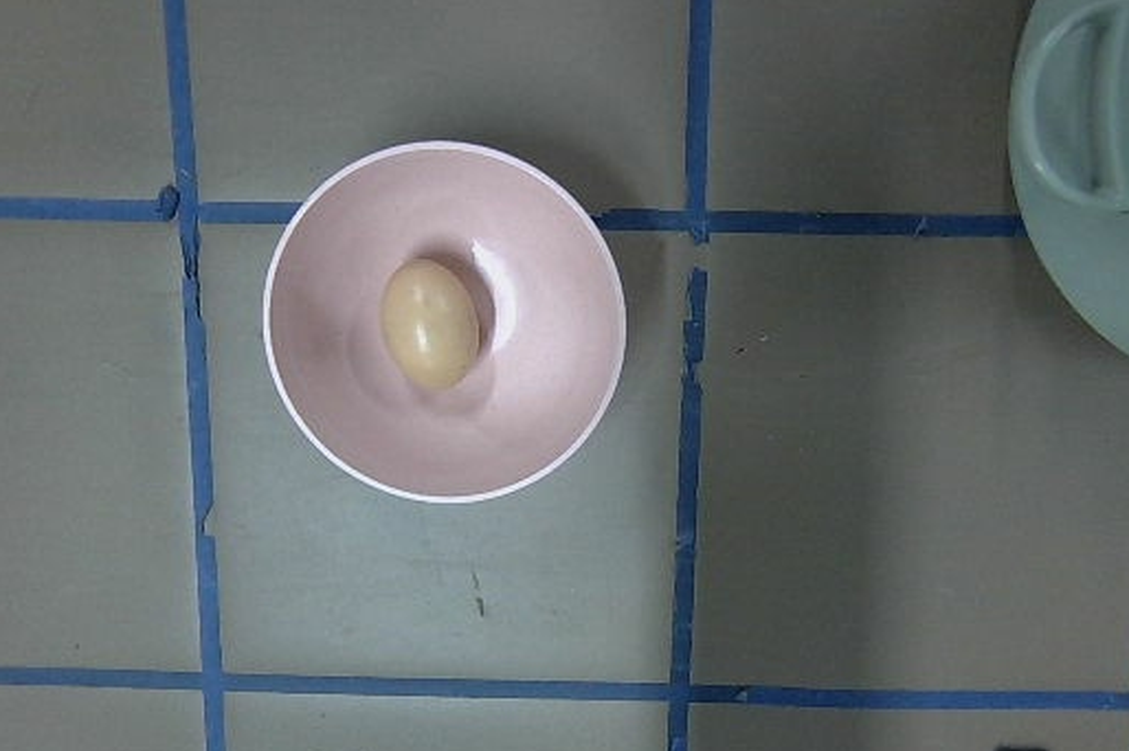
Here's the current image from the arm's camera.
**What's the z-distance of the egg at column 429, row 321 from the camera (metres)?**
0.442 metres

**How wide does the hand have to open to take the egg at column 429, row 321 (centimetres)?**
4.3 centimetres

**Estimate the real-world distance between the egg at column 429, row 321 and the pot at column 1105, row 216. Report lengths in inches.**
10.6 inches

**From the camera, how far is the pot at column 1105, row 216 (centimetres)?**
36.9 centimetres

